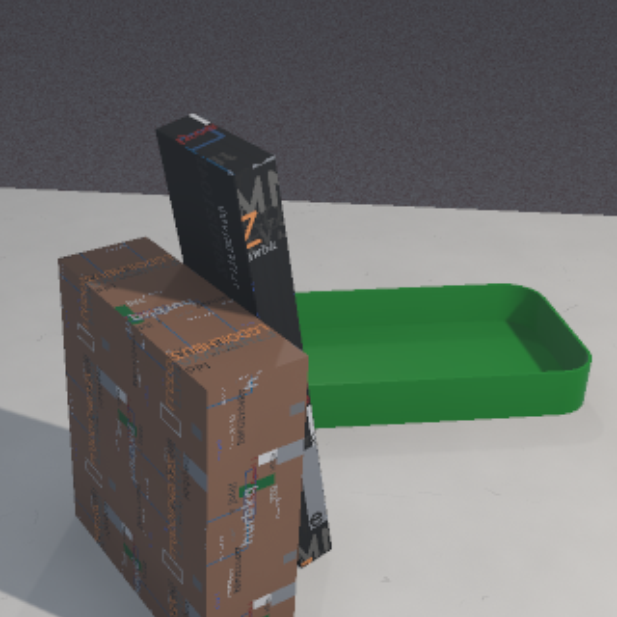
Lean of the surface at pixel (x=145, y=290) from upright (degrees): 90 degrees
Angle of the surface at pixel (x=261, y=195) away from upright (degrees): 0 degrees
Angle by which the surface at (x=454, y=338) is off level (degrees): 0 degrees
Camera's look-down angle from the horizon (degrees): 29 degrees
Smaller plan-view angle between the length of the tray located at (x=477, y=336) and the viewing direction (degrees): 78 degrees
